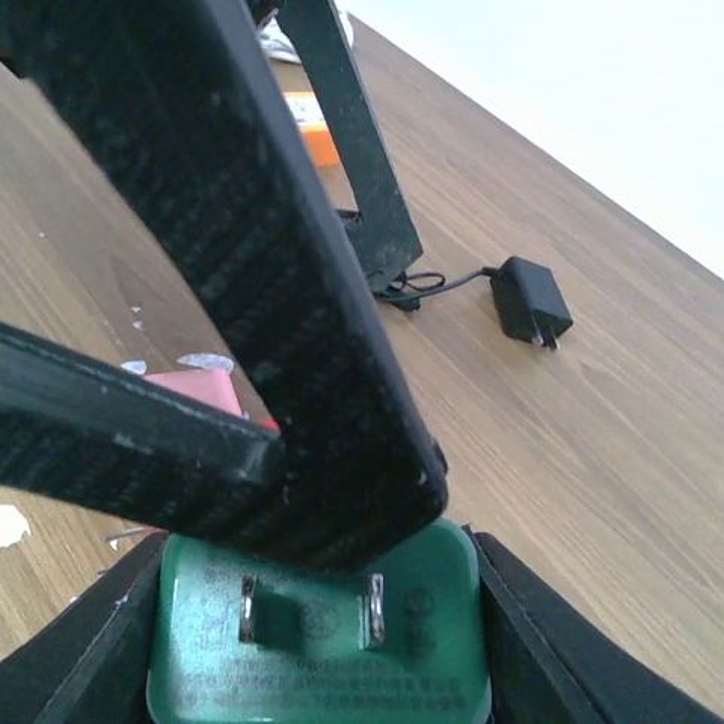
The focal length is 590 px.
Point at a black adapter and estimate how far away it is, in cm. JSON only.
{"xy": [533, 309], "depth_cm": 34.7}
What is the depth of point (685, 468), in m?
0.340
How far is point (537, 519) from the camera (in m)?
0.289
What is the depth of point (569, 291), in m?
0.422
